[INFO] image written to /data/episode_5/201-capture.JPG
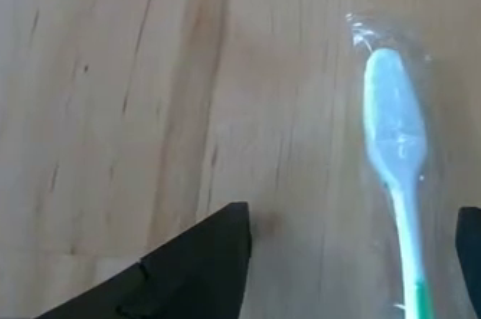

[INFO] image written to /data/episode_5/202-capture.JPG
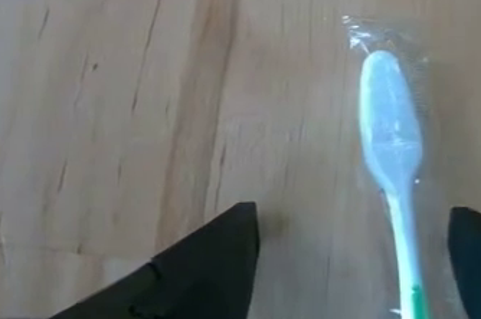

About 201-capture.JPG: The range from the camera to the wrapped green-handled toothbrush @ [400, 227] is 11.1 cm.
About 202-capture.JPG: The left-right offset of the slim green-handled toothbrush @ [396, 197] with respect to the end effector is 1.0 cm right.
